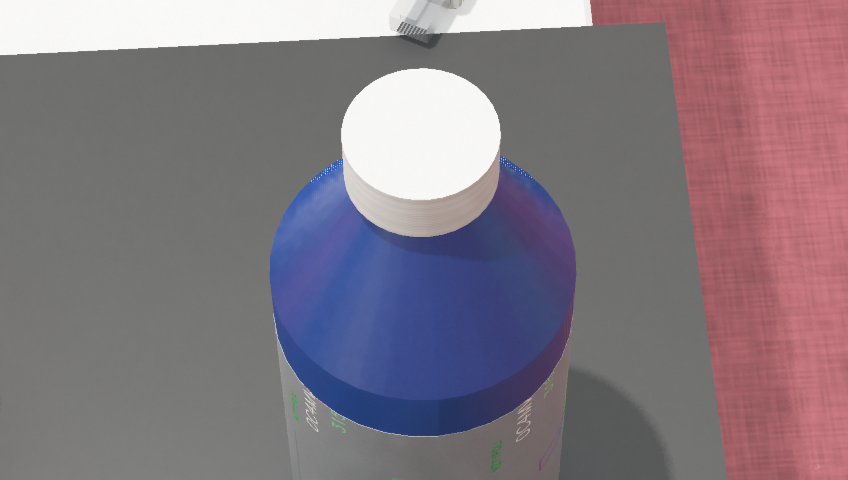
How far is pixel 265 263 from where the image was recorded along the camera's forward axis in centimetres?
62.5

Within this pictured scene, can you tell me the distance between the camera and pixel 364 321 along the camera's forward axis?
47.5 centimetres

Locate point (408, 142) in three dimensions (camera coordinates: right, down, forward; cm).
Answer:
(-0.3, -1.8, 45.5)

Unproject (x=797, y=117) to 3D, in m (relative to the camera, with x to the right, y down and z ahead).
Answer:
(0.214, -0.070, 1.386)

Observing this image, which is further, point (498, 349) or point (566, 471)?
point (566, 471)

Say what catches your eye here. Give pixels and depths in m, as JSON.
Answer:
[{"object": "bottle", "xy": [423, 298], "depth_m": 0.469}]

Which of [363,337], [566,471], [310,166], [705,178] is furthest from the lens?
[705,178]

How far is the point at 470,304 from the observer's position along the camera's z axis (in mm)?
472

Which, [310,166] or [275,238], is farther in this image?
[310,166]

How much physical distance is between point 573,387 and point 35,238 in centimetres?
14.5

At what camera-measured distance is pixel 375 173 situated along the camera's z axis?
451 mm

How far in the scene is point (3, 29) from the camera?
0.67 meters

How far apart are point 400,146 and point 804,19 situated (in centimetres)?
100.1

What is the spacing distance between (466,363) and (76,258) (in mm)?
179

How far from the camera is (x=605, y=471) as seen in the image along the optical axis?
23.32 inches

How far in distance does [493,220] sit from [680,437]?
0.480 feet

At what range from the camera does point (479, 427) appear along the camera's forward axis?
0.49m

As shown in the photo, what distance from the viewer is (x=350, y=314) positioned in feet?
1.56
